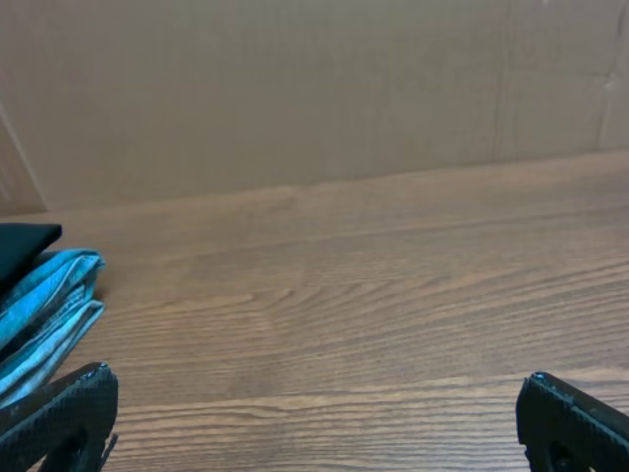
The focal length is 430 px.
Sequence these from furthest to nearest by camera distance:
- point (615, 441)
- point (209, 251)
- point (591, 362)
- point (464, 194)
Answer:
point (464, 194)
point (209, 251)
point (591, 362)
point (615, 441)

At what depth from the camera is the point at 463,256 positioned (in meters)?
0.415

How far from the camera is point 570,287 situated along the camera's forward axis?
356mm

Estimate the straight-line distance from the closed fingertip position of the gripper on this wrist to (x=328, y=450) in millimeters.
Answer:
191

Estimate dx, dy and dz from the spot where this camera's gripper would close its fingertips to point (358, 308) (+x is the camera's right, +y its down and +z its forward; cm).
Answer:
(3.8, 2.9, 27.4)

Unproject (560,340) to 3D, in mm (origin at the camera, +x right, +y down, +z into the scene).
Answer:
(181, 77, 309)

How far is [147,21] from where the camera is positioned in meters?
0.514

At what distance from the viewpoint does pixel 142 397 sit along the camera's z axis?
313mm

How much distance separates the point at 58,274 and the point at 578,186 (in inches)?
22.18

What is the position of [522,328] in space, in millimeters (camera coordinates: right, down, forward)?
(160, 71, 324)

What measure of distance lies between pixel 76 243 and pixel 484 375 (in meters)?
0.502

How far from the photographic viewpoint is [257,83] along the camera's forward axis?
55.2cm

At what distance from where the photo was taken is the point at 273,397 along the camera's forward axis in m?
0.299

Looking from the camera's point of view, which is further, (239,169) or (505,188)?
(239,169)

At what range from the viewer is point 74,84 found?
1.807 feet

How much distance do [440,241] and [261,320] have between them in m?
0.204

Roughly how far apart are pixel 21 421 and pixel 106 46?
572 millimetres

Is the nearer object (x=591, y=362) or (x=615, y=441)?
(x=615, y=441)

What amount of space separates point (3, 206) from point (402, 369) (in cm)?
64.0

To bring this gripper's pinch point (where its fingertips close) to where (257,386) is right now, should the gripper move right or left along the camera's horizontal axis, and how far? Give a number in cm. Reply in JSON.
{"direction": "left", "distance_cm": 4.2}

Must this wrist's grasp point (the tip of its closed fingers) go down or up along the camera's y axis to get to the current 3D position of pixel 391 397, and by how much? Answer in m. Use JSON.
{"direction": "down", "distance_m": 0.075}

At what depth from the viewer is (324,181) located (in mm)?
616

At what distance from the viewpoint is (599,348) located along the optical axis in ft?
0.978

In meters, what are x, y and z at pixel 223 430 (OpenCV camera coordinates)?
(-0.060, 0.129, 0.281)

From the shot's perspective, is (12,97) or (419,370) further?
(12,97)

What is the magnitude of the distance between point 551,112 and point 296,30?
357mm

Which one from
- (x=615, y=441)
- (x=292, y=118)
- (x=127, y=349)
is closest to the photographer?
(x=615, y=441)
